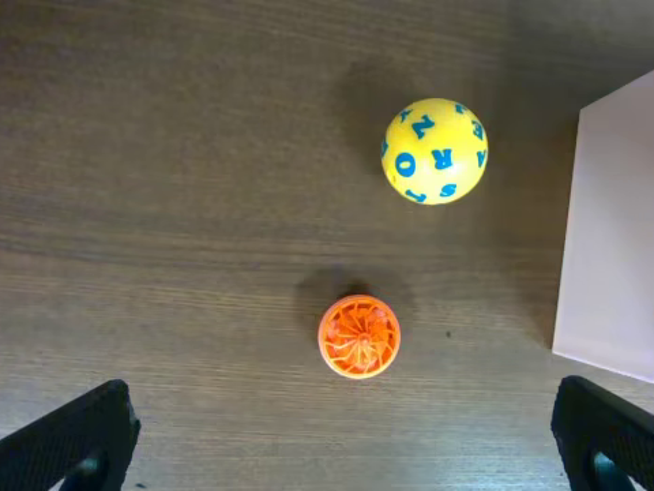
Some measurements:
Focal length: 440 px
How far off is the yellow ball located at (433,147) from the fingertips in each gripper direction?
Right by 0.049 meters / up by 0.012 meters / forward by 0.180 meters.
